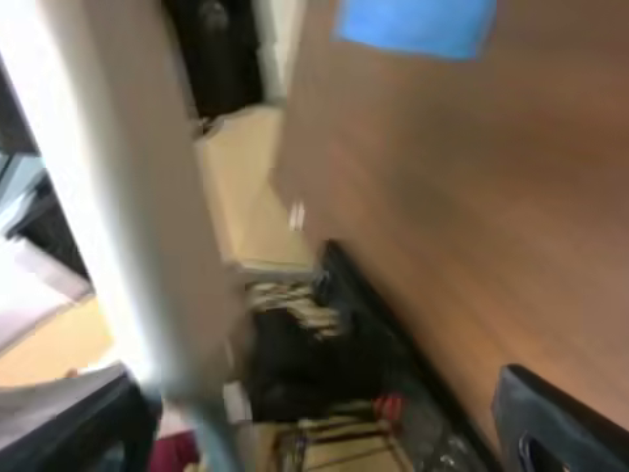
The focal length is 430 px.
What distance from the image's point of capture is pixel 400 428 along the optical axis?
16.34 inches

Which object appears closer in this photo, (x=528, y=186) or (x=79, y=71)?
(x=79, y=71)

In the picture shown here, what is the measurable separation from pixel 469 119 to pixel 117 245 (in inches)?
13.29

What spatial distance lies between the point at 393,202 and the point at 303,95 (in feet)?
1.186

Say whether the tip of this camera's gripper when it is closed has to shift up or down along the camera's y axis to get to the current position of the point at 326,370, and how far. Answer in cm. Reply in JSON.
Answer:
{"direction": "down", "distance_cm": 7.5}

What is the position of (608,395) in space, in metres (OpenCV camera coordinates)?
(0.169, 0.092, 0.239)

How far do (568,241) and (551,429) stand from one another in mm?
221

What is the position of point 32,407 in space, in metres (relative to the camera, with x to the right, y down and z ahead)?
(-0.202, 0.123, 0.311)

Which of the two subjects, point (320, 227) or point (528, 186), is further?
point (320, 227)

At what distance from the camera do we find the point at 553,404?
8.1 cm

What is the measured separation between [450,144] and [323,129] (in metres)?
0.301

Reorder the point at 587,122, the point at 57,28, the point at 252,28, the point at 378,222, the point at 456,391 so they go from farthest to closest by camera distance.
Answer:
1. the point at 378,222
2. the point at 456,391
3. the point at 587,122
4. the point at 252,28
5. the point at 57,28

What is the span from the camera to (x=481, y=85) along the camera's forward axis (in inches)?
13.56

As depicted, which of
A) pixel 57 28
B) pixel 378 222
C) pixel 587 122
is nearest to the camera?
pixel 57 28

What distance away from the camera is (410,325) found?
42.1 centimetres

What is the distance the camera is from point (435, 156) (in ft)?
1.291

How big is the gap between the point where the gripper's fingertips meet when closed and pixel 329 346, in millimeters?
261

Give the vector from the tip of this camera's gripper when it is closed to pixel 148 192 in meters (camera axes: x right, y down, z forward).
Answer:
(-0.033, -0.039, -0.021)

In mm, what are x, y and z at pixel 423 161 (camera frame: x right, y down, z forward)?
(105, -71, 410)

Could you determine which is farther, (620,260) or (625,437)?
(620,260)

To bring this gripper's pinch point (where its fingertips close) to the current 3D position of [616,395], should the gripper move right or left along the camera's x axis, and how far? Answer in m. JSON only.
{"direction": "right", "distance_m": 0.167}

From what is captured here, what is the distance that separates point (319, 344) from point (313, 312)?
23.6 cm

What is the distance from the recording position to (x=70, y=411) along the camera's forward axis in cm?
7.6

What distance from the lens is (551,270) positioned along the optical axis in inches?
10.94

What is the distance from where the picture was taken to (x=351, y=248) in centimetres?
54.3

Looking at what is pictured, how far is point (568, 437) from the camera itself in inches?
3.00

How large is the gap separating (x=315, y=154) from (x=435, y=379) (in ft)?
1.319
